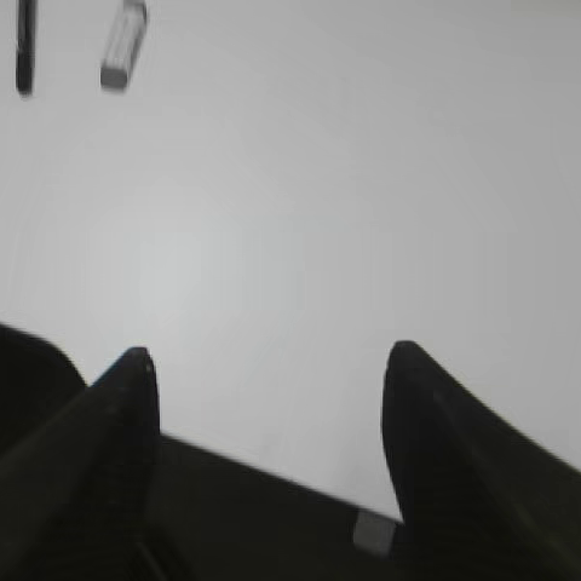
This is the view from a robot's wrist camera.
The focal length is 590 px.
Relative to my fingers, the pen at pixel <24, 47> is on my left.
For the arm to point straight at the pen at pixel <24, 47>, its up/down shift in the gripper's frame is 4.4 cm up.
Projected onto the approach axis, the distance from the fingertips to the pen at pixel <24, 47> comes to 29.8 cm.
